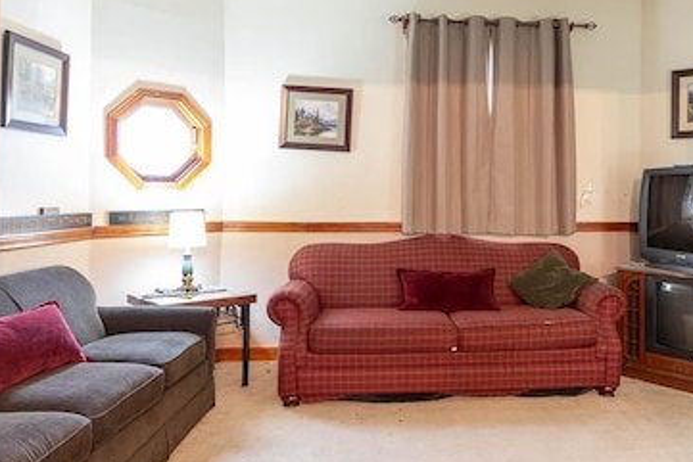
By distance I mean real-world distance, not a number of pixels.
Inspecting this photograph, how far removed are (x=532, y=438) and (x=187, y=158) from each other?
2.88 meters

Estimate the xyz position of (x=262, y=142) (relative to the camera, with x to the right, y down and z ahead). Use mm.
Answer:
(-588, -663, 4064)

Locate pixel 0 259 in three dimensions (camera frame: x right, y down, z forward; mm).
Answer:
(-1624, 119, 2945)

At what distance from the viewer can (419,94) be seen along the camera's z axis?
12.5 feet

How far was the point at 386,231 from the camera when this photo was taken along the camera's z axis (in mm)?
4024

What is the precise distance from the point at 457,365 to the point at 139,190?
237 centimetres

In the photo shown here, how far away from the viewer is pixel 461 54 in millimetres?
3788

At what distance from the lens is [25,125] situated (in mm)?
3027

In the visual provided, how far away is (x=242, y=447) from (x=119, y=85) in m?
2.41

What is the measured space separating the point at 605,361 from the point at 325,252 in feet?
6.44

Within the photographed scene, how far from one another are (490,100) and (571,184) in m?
0.87

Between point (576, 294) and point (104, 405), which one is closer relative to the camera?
point (104, 405)

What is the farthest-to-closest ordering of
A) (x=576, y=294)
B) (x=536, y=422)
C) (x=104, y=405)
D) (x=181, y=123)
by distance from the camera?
(x=181, y=123) → (x=576, y=294) → (x=536, y=422) → (x=104, y=405)

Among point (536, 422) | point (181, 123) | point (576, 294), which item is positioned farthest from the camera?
point (181, 123)

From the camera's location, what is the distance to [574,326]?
10.1ft

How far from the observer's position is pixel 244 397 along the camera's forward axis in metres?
3.40

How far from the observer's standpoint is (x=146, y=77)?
3.80 m

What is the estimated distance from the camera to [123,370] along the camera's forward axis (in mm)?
2436

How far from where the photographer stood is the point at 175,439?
275 cm

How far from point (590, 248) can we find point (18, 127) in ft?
12.0

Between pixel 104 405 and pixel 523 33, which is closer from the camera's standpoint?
pixel 104 405

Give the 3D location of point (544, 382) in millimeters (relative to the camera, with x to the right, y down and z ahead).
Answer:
(1195, 906, 3119)
